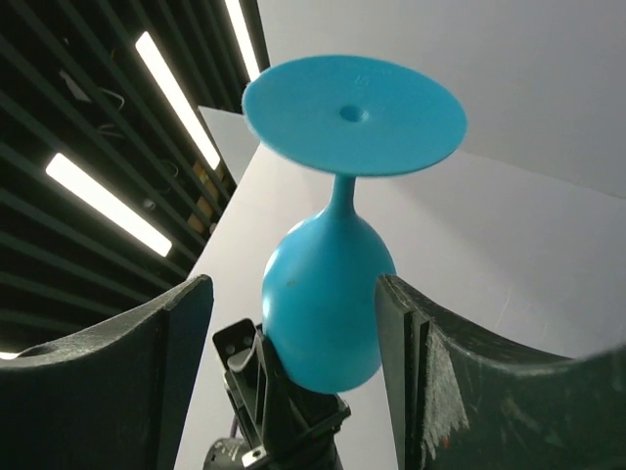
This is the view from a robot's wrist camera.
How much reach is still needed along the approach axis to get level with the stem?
About 3.8 cm.
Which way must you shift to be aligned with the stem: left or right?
Should be right.
